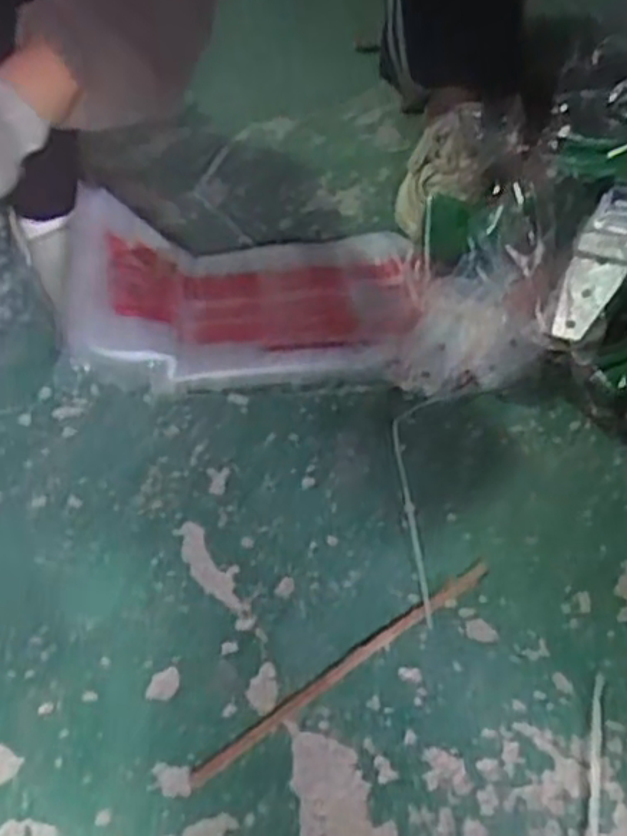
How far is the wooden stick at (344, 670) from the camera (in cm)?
62.7
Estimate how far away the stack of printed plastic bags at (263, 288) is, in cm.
87.0
